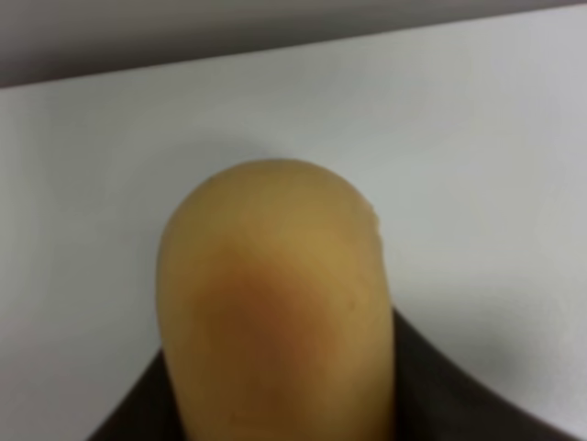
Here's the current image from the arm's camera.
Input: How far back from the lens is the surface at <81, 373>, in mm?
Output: ~147 millimetres
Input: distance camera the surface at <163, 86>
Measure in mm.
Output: ~165 millimetres
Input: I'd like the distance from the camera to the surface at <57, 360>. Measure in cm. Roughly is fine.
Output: ~15 centimetres
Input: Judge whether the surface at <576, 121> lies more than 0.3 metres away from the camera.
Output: No
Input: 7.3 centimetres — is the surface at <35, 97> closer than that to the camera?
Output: No
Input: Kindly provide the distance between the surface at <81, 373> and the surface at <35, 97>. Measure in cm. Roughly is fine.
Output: ~8 centimetres
